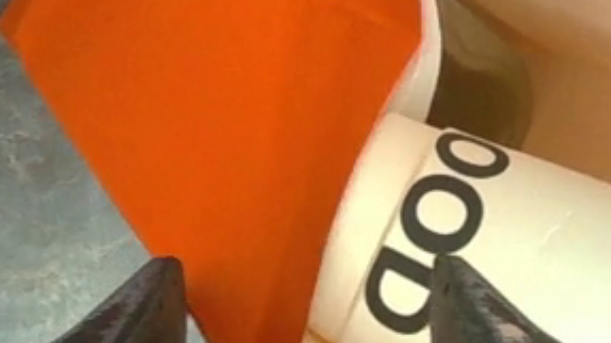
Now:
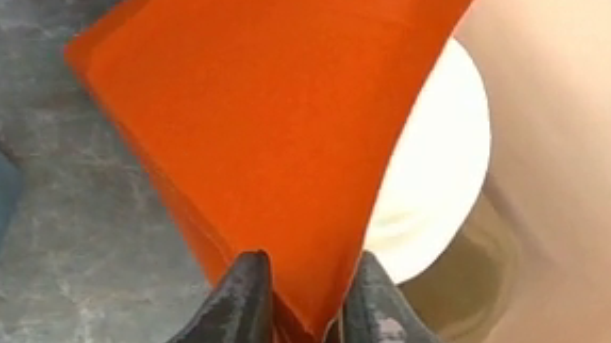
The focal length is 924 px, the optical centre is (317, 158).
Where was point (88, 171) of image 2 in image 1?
out of view
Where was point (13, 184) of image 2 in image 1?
out of view
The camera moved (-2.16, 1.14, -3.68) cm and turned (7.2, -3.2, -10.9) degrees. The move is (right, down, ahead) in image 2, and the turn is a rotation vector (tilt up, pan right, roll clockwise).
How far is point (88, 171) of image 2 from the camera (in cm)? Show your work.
In image 1: out of view, so can't triangulate
Estimated depth ≈ 37.8 cm
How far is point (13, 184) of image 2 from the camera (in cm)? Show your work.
In image 1: out of view, so can't triangulate
Estimated depth ≈ 35.9 cm
